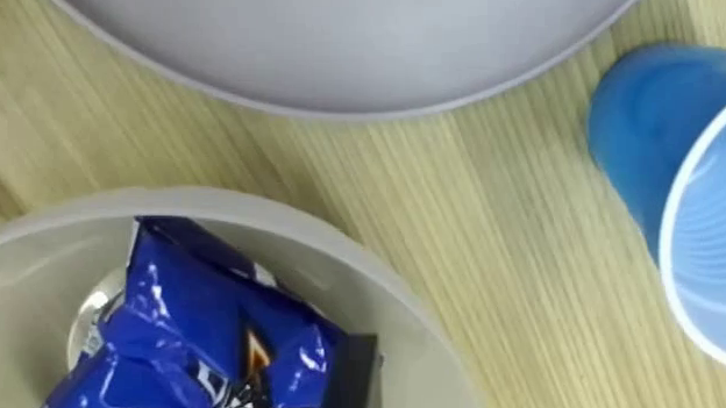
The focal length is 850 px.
How far is the blue snack bag at 163,371 from pixel 683,133? Measure in cm. Roughly is fine.
Answer:
17
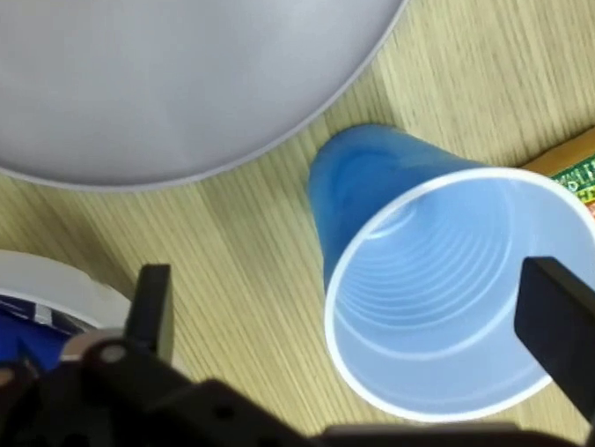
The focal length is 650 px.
How far is pixel 508,269 from the blue cup at 448,291? Measure in cm. Roughly is fine.
Answer:
3
